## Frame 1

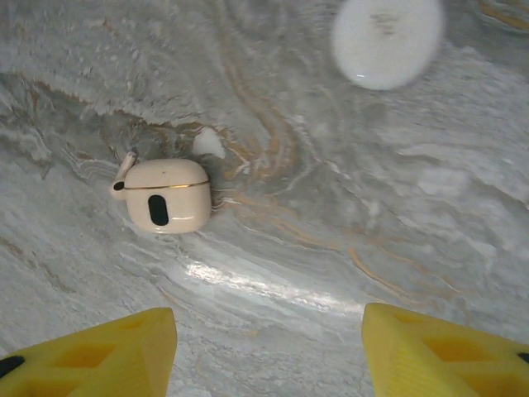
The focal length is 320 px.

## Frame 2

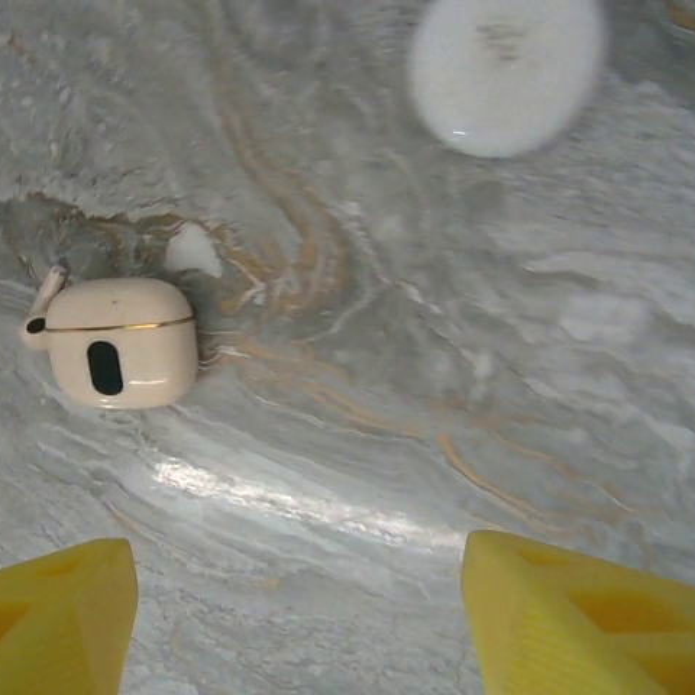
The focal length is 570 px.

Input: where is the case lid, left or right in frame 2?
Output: left
